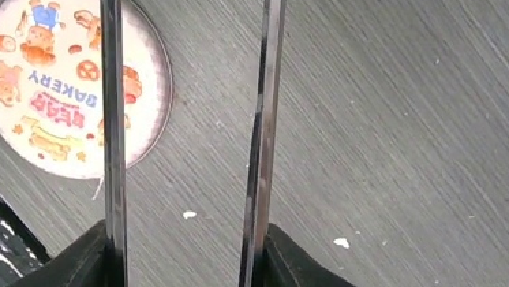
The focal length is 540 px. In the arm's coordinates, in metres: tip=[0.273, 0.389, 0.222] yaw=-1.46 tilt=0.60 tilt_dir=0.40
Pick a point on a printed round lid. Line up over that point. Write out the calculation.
Printed round lid: at (40, 67)
Going straight down, the gripper lands at: (255, 100)
Gap right in the image ≈ -0.140 m
Gap up in the image ≈ 0.019 m
Image right, in the arm's axes = (cos(yaw), sin(yaw)) = (cos(-1.46), sin(-1.46)) = (0.111, -0.994)
Image up, in the arm's axes = (-sin(yaw), cos(yaw)) = (0.994, 0.111)
Move = gap right * image right + gap up * image up = -0.140 * (0.111, -0.994) + 0.019 * (0.994, 0.111) = (0.003, 0.141) m
Target = tip + move = (0.273, 0.389) + (0.003, 0.141) = (0.276, 0.530) m
Length of the move = sqrt(0.003^2 + 0.141^2) = 0.141 m
Lined up before the move (within 0.02 m)? 0.141 >= 0.02, so no
